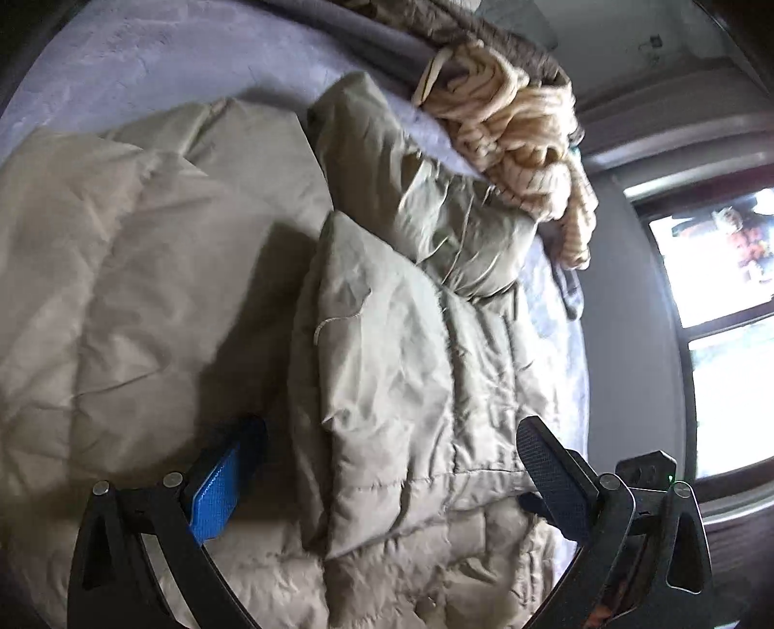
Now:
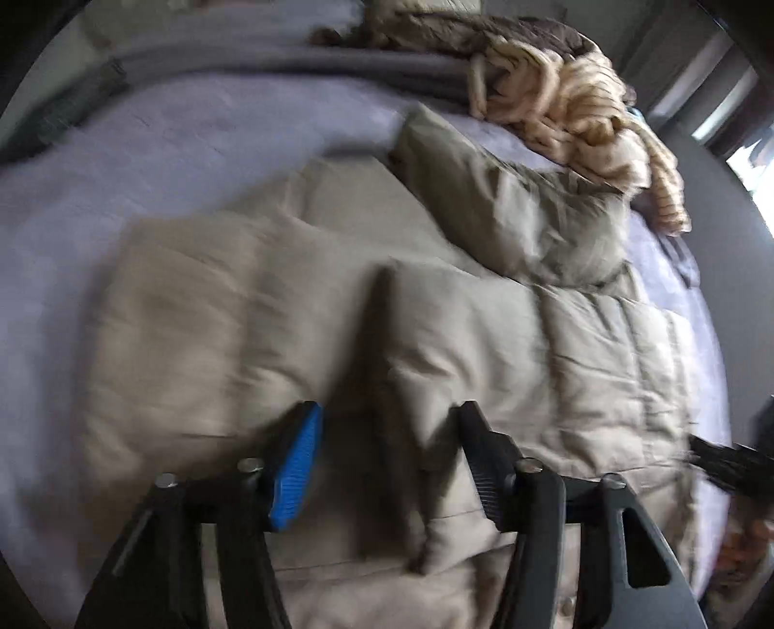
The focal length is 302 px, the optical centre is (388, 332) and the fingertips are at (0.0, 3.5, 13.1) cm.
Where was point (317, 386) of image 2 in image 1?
[179, 362]
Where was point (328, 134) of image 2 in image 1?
[259, 76]
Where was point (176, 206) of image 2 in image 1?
[79, 119]
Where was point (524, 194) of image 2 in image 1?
[434, 190]
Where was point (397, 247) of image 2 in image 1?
[283, 215]
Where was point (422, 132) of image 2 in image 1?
[354, 101]
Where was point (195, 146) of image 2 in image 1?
[128, 55]
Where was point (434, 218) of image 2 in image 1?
[330, 191]
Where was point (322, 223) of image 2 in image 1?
[209, 169]
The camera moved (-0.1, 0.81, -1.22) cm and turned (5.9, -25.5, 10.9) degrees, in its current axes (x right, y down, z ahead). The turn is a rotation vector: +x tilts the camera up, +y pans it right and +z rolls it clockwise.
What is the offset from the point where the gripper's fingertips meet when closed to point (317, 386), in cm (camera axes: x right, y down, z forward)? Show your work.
Same point in image 1: (179, 362)
Lens distortion: too large to triangulate
Depth by eye ≈ 11.8 cm
Right of the camera ≈ -2.9 cm
Down from the camera ≈ 2.2 cm
From the fingertips = (right, down, depth) - fingertips = (-2.9, 2.2, 11.8) - (0.0, 3.5, 13.1) = (-2.9, -1.3, -1.3) cm
Between the fingers? maybe
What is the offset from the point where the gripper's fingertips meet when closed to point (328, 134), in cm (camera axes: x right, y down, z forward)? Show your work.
Same point in image 1: (259, 76)
Lens distortion: too large to triangulate
Depth by eye ≈ 23.1 cm
Right of the camera ≈ -5.6 cm
Down from the camera ≈ -18.3 cm
From the fingertips = (right, down, depth) - fingertips = (-5.6, -18.3, 23.1) - (0.0, 3.5, 13.1) = (-5.6, -21.8, 10.0) cm
Between the fingers? no
